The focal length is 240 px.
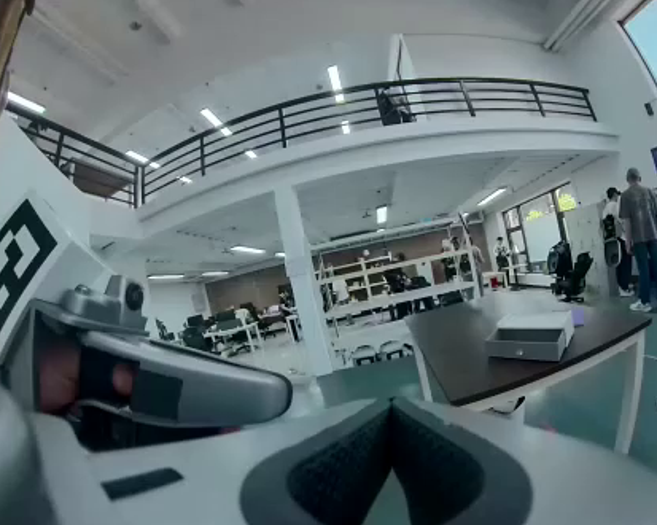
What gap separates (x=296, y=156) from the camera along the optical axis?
2872 mm

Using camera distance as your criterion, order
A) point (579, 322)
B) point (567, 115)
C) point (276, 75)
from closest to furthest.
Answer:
point (579, 322) < point (567, 115) < point (276, 75)

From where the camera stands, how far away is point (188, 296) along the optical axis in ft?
23.173

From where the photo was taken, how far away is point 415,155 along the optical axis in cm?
271.4

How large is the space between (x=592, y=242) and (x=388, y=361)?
4276 millimetres

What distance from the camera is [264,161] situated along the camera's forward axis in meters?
2.945

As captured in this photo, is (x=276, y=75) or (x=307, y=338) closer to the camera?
(x=307, y=338)

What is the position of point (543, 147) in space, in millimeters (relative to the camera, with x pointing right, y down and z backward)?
(2922, -1776, -2382)

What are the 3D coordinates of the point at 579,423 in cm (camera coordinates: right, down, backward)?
(137.4, 92.8, -69.2)

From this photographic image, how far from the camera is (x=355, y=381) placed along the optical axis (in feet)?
8.197

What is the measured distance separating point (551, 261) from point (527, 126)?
9.475 ft

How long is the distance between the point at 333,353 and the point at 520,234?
5.636 m

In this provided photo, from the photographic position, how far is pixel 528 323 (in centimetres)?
60.8

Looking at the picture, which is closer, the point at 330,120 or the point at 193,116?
the point at 330,120

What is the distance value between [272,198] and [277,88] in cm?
374.1

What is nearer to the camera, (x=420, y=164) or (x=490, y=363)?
(x=490, y=363)

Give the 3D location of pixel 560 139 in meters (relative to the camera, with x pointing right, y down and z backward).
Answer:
(3.288, -1.996, -2.312)

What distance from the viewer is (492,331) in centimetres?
83.9

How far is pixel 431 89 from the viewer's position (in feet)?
9.651

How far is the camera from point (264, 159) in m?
2.946

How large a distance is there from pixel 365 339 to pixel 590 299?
13.226 ft

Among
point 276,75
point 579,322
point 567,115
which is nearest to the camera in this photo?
point 579,322

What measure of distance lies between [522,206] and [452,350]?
6.459 metres
